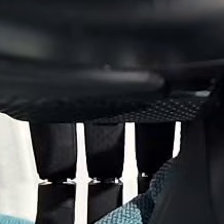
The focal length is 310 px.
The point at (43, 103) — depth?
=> It's 0.074 m away.
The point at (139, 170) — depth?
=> It's 0.138 m away.
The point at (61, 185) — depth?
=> It's 0.139 m away.
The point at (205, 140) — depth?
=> It's 0.061 m away.
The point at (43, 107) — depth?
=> It's 0.078 m away.
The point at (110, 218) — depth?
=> It's 0.088 m away.
